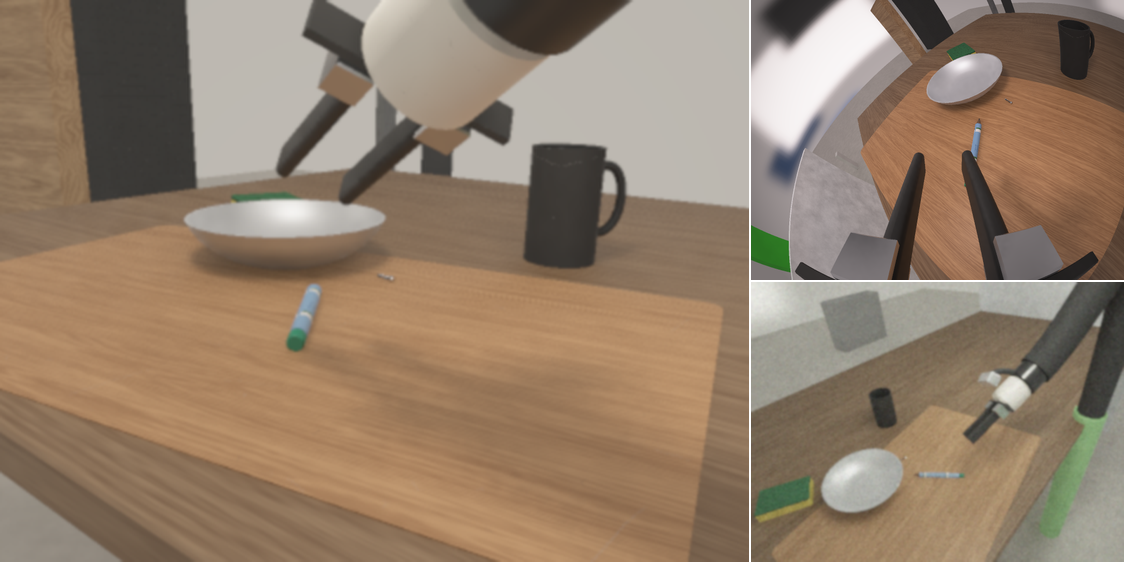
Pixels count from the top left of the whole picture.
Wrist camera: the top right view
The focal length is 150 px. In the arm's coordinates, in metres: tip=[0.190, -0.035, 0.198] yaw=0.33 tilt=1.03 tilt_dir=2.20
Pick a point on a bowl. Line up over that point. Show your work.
Bowl: at (964, 79)
Going straight down, the gripper lands at: (977, 193)
Offset right in the image ≈ 0.020 m, after correcting for the viewing angle (in raw pixels, the point is left of the landing spot)
Offset up in the image ≈ 0.285 m
Image right, in the arm's axes = (cos(yaw), sin(yaw)) = (cos(0.33), sin(0.33)) = (0.946, 0.324)
Image up, in the arm's axes = (-sin(yaw), cos(yaw)) = (-0.324, 0.946)
Move = offset right * image right + offset up * image up = 0.020 * (0.946, 0.324) + 0.285 * (-0.324, 0.946) = (-0.073, 0.276) m
New position = tip + move = (0.190, -0.035) + (-0.073, 0.276) = (0.117, 0.241) m
Length of the move = sqrt((-0.073)^2 + 0.276^2) = 0.285 m
Lined up to begin with (within 0.02 m)? 0.285 >= 0.02, so no
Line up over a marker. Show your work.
Marker: at (975, 140)
Going straight down, the gripper lands at: (977, 193)
Offset right in the image ≈ 0.013 m
Offset up in the image ≈ 0.084 m
Image right, in the arm's axes = (cos(yaw), sin(yaw)) = (cos(0.33), sin(0.33)) = (0.946, 0.324)
Image up, in the arm's axes = (-sin(yaw), cos(yaw)) = (-0.324, 0.946)
Move = offset right * image right + offset up * image up = 0.013 * (0.946, 0.324) + 0.084 * (-0.324, 0.946) = (-0.015, 0.084) m
New position = tip + move = (0.190, -0.035) + (-0.015, 0.084) = (0.175, 0.049) m
Length of the move = sqrt((-0.015)^2 + 0.084^2) = 0.085 m
Lined up to begin with (within 0.02 m)? 0.085 >= 0.02, so no
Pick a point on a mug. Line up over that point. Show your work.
Mug: at (1071, 49)
Going straight down, the gripper lands at: (977, 193)
Offset right in the image ≈ 0.254 m
Offset up in the image ≈ 0.166 m
Image right, in the arm's axes = (cos(yaw), sin(yaw)) = (cos(0.33), sin(0.33)) = (0.946, 0.324)
Image up, in the arm's axes = (-sin(yaw), cos(yaw)) = (-0.324, 0.946)
Move = offset right * image right + offset up * image up = 0.254 * (0.946, 0.324) + 0.166 * (-0.324, 0.946) = (0.186, 0.239) m
New position = tip + move = (0.190, -0.035) + (0.186, 0.239) = (0.376, 0.204) m
Length of the move = sqrt(0.186^2 + 0.239^2) = 0.303 m
Lined up to begin with (within 0.02 m)? 0.303 >= 0.02, so no
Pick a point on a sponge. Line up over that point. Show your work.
Sponge: at (960, 51)
Going straight down, the gripper lands at: (977, 193)
Offset right in the image ≈ 0.039 m, after correcting for the viewing angle (in raw pixels, the point is left of the landing spot)
Offset up in the image ≈ 0.423 m
Image right, in the arm's axes = (cos(yaw), sin(yaw)) = (cos(0.33), sin(0.33)) = (0.946, 0.324)
Image up, in the arm's axes = (-sin(yaw), cos(yaw)) = (-0.324, 0.946)
Move = offset right * image right + offset up * image up = 0.039 * (0.946, 0.324) + 0.423 * (-0.324, 0.946) = (-0.100, 0.413) m
New position = tip + move = (0.190, -0.035) + (-0.100, 0.413) = (0.090, 0.378) m
Length of the move = sqrt((-0.100)^2 + 0.413^2) = 0.425 m
Lined up to begin with (within 0.02 m)? 0.425 >= 0.02, so no
